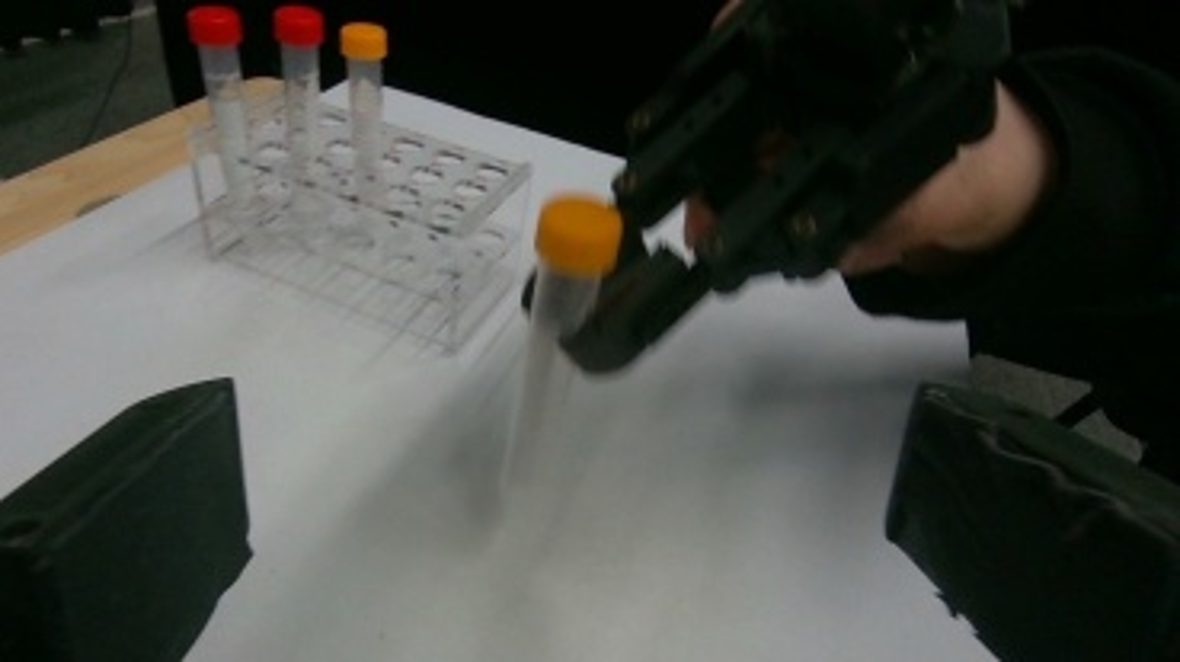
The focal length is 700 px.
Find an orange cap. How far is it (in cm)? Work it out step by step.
Location: (580, 231)
Edge pixels: (537, 227), (619, 243)
Size in pixels = √((619 - 537)² + (243 - 227)²) = 84 px
Real size ≈ 2.1 cm
Depth = focal length · real size / size in pixels = 700 · 2.1 / 84 = 17.5 cm
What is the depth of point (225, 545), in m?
0.084
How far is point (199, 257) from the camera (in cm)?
38.5
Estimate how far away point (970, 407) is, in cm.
7.7
